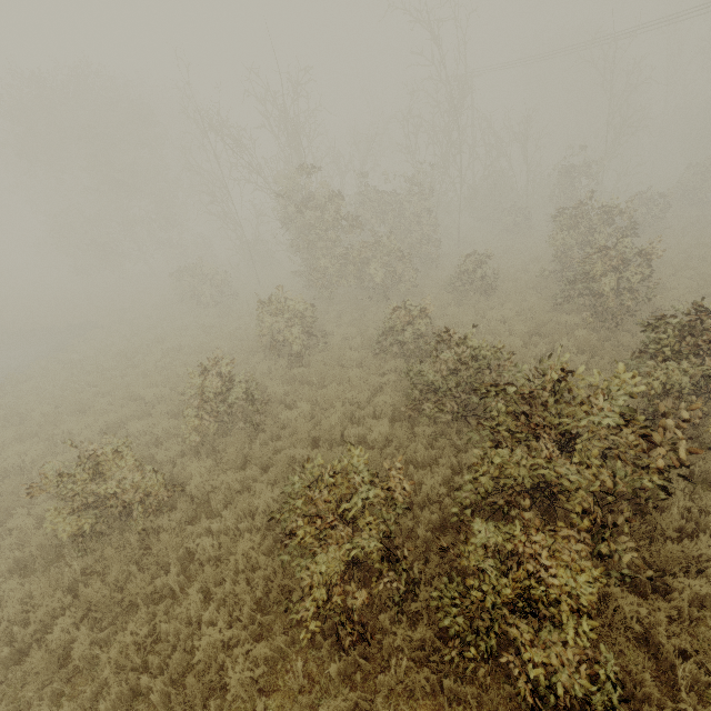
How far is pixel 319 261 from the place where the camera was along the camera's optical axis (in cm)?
1551

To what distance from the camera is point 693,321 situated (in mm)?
6379

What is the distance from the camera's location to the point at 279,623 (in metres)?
5.29

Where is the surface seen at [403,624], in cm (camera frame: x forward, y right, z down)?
(484, 66, 367)

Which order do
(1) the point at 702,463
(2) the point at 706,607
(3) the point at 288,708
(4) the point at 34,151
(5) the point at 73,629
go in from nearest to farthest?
(3) the point at 288,708 → (2) the point at 706,607 → (5) the point at 73,629 → (1) the point at 702,463 → (4) the point at 34,151

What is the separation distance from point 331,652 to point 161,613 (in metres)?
2.72

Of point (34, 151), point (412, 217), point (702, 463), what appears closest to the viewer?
point (702, 463)

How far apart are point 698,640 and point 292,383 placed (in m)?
9.20

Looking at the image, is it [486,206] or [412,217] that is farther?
[486,206]

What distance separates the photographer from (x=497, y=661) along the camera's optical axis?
14.2 ft

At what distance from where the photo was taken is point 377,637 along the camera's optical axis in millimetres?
4762

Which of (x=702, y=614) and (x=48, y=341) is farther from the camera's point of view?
(x=48, y=341)

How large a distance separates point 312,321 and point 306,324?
105 centimetres

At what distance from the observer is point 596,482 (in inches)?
176

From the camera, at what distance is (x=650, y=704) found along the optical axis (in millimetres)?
4016

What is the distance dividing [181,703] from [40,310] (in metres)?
31.2

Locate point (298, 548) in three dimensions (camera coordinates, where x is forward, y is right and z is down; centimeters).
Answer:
(495, -80, 268)

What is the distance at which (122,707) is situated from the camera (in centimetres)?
472

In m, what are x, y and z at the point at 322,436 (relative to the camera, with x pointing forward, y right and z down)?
(8.77, -0.81, 1.99)

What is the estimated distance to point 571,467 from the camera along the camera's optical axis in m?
4.49

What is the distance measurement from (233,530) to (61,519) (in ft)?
9.54

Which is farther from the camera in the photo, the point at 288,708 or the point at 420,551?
the point at 420,551
